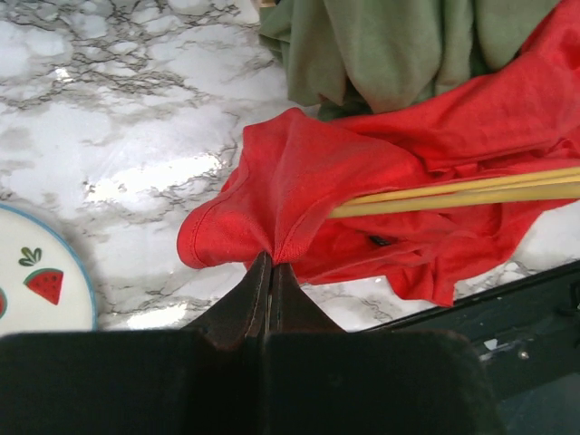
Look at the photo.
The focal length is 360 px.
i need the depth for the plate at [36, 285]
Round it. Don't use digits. thirty-two centimetres
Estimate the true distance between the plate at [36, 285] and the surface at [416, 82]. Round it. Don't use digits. thirty-seven centimetres
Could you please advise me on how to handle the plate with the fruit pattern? Hold it gently by the rim and keep it level.
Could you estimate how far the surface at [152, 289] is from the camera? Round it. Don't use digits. thirty-five centimetres
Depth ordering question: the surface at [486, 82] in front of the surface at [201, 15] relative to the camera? yes
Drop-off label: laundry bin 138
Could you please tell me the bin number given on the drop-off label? Bin 138
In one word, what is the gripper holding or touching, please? Fabric
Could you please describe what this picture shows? A dark gripper is at a piece of bunched red fabric on a white marble-patterned surface, with green fabric, yellow stick-like objects and a fruit-decorated plate nearby.
